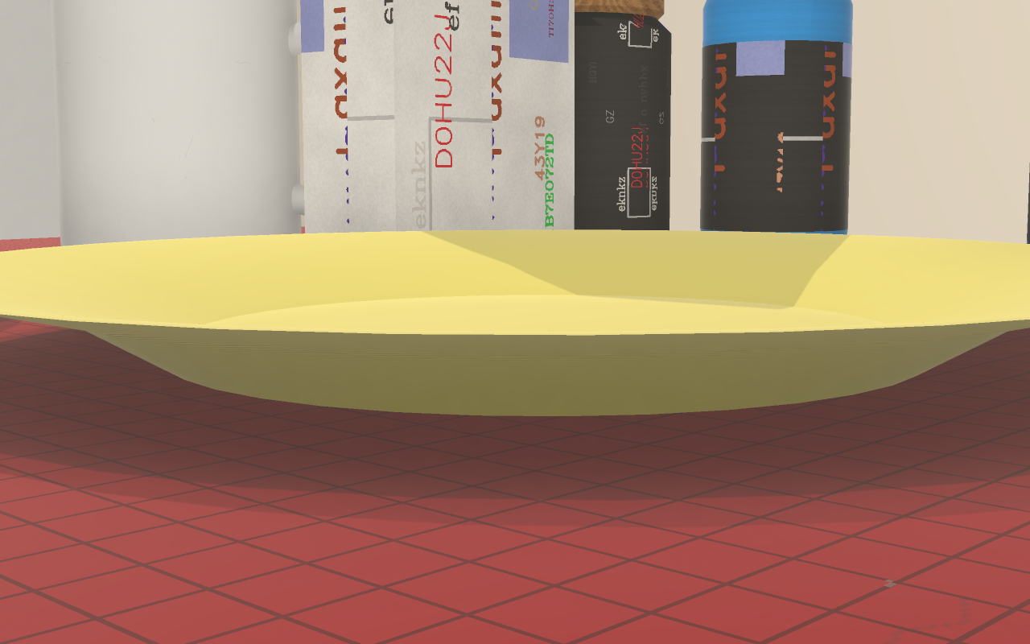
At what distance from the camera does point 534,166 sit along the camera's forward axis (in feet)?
1.396

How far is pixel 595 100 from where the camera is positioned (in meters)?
0.456

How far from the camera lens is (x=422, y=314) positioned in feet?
0.917

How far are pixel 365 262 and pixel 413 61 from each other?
7.6 centimetres

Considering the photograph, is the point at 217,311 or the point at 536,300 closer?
the point at 217,311

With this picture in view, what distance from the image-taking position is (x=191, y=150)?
1.404 ft

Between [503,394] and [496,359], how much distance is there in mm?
14

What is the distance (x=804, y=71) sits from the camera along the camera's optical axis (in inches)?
15.19

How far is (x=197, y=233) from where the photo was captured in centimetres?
43.1

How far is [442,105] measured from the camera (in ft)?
1.278

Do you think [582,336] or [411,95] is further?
[411,95]

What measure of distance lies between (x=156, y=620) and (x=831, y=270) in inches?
8.99

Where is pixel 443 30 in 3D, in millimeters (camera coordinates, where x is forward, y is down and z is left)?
(388, -82, 20)

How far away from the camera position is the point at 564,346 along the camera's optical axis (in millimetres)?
152

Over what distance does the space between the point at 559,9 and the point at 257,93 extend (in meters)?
0.100

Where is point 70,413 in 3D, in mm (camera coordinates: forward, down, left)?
(191, 13, 62)
